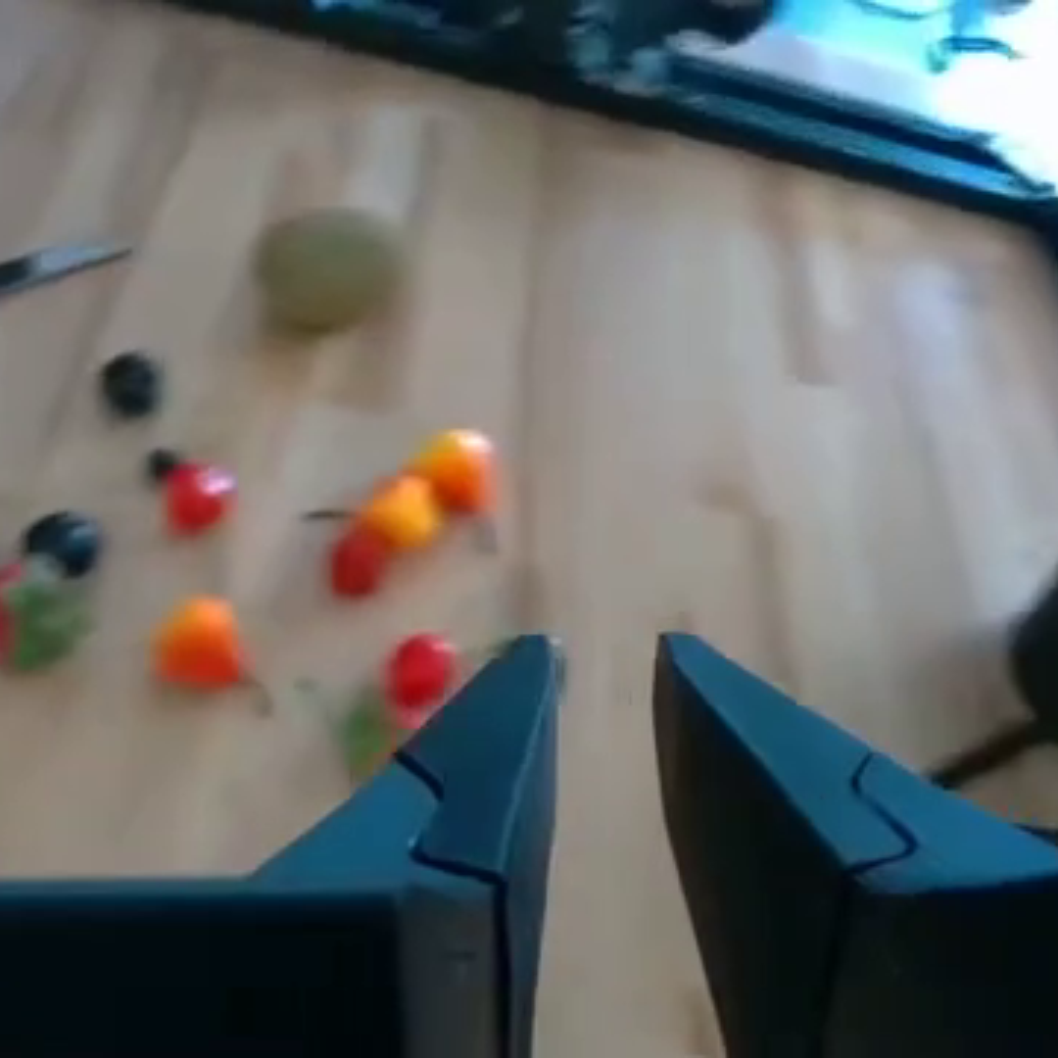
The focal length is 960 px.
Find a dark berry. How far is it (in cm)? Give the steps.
Position in the image: (63, 533)
Endpoints: (37, 523), (98, 558)
Size in the image = sqrt((98 - 37)**2 + (558 - 523)**2) = 70 px
Real size ~ 2.3 cm
Distance from the camera = focal length * real size / size in the image = 960 * 2.3 / 70 = 31.5 cm
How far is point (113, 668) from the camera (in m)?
0.326
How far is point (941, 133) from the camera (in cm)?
66.7
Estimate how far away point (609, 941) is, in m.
0.314
